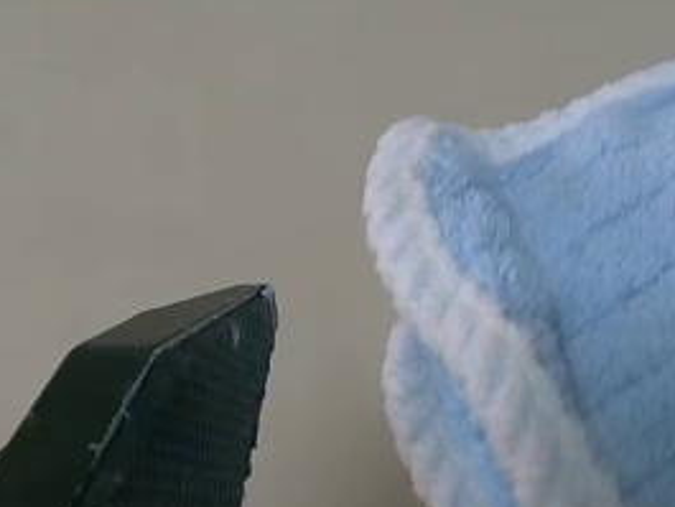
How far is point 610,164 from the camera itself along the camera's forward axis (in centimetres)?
14.3

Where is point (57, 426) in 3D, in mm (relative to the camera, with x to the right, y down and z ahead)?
(-18, 12, 71)

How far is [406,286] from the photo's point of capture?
0.125 meters

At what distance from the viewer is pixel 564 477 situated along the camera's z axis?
4.02 inches

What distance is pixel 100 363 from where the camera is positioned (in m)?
0.077

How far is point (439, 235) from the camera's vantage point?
0.128 m

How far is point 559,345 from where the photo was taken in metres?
0.120

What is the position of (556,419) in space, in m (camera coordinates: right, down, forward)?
(0.024, 0.018, 0.109)

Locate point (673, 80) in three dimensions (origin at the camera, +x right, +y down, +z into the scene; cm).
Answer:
(5.4, -2.8, 15.6)

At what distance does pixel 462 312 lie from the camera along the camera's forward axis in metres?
0.119

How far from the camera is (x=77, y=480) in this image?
67mm

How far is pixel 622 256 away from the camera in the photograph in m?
0.130
